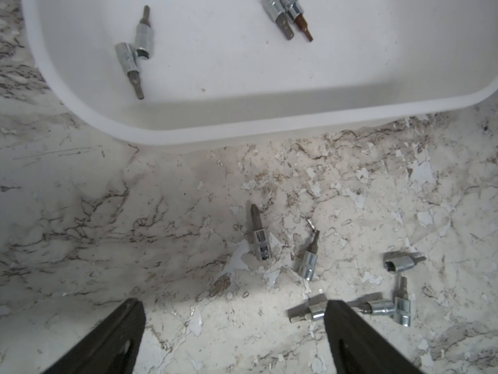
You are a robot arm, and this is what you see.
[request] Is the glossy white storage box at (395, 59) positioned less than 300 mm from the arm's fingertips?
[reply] Yep
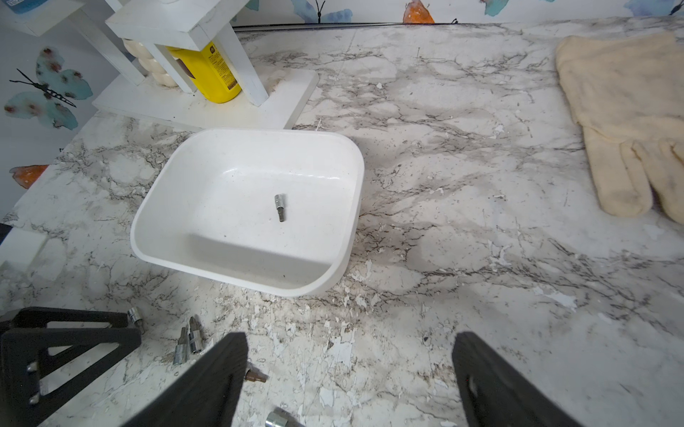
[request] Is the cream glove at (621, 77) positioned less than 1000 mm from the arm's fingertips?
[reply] Yep
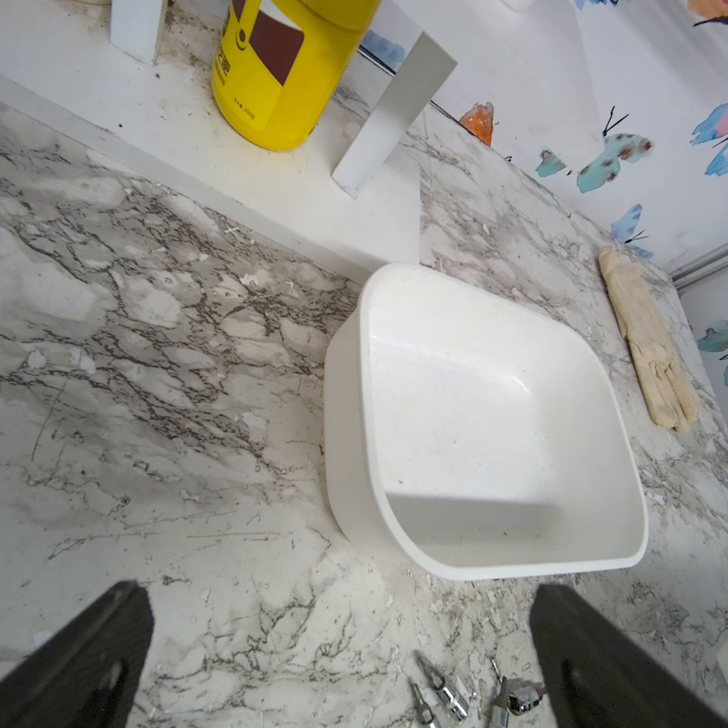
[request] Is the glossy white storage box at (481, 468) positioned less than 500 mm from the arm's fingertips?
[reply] Yep
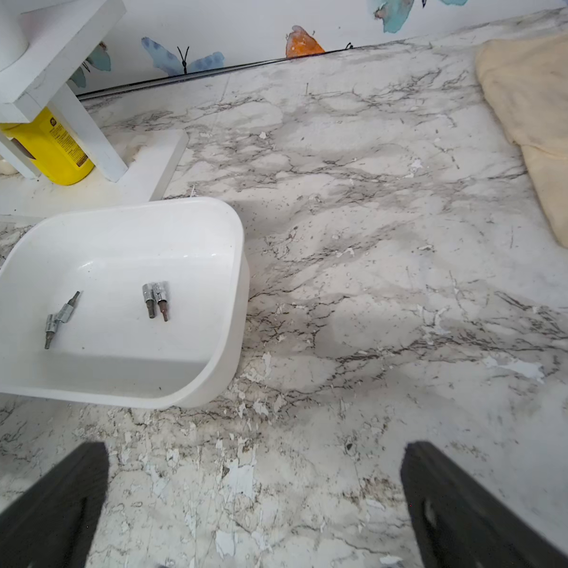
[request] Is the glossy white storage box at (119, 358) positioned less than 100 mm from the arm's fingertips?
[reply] Nope
